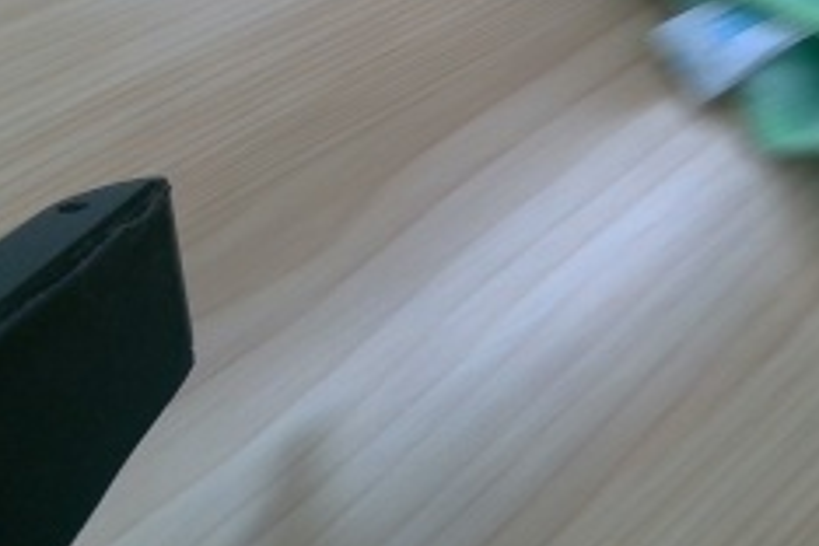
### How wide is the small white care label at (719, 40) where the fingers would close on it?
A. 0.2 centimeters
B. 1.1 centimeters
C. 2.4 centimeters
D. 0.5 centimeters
C.

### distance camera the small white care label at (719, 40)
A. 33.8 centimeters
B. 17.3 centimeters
B.

